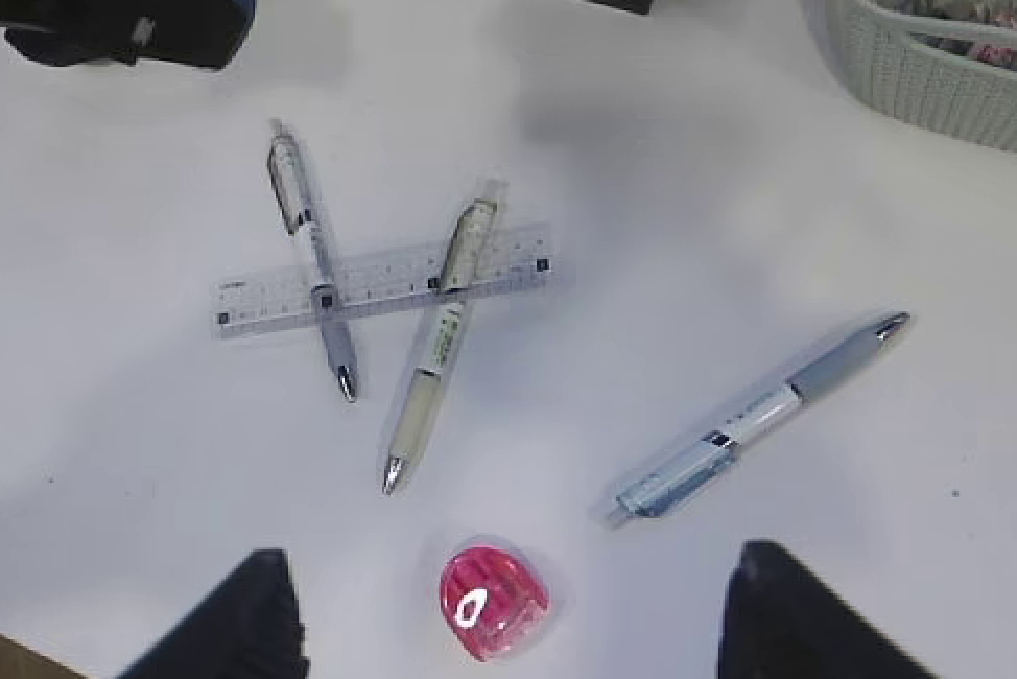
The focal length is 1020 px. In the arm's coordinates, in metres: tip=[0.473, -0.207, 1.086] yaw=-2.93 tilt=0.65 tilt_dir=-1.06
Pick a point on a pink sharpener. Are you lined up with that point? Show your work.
Pink sharpener: pixel (493, 598)
Spot straight below the gripper: (656, 559)
Error right in the picture ≈ -0.064 m
Error up in the picture ≈ -0.015 m
Picture right, in the arm's axes = (cos(yaw), sin(yaw)) = (cos(-2.93), sin(-2.93)) = (-0.978, -0.210)
Picture up, in the arm's axes = (-sin(yaw), cos(yaw)) = (0.210, -0.978)
Move = error right × picture right + error up × picture up = -0.064 × (-0.978, -0.210) + (-0.015) × (0.210, -0.978) = (0.059, 0.028) m
Goal = tip + move = (0.473, -0.207) + (0.059, 0.028) = (0.532, -0.179) m
Distance to move = √(0.059² + 0.028²) = 0.065 m
Lined up (within 0.02 m)? 0.065 ≥ 0.02, so no
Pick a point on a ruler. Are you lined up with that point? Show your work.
Ruler: pixel (399, 278)
Spot straight below the gripper: (656, 559)
Error right in the picture ≈ -0.112 m
Error up in the picture ≈ 0.126 m
Picture right, in the arm's axes = (cos(yaw), sin(yaw)) = (cos(-2.93), sin(-2.93)) = (-0.978, -0.210)
Picture up, in the arm's axes = (-sin(yaw), cos(yaw)) = (0.210, -0.978)
Move = error right × picture right + error up × picture up = -0.112 × (-0.978, -0.210) + 0.126 × (0.210, -0.978) = (0.136, -0.100) m
Goal = tip + move = (0.473, -0.207) + (0.136, -0.100) = (0.609, -0.307) m
Distance to move = √(0.136² + (-0.100)²) = 0.169 m
Lined up (within 0.02 m)? 0.169 ≥ 0.02, so no
